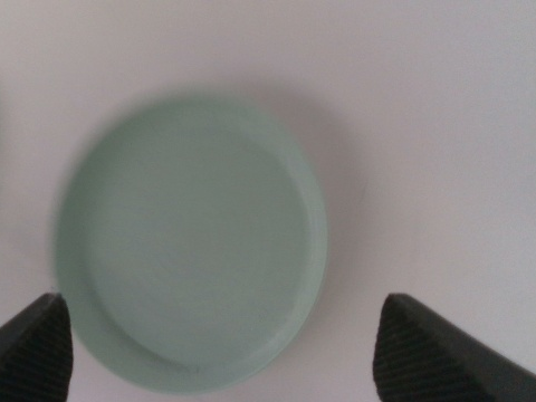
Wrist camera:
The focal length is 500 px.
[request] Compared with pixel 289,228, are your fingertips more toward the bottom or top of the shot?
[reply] Bottom.
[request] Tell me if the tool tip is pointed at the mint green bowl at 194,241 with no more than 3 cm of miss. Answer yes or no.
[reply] No.
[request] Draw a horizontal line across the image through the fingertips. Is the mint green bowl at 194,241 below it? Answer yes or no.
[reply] No.
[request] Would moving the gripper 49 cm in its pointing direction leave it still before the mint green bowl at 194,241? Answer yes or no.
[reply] No.
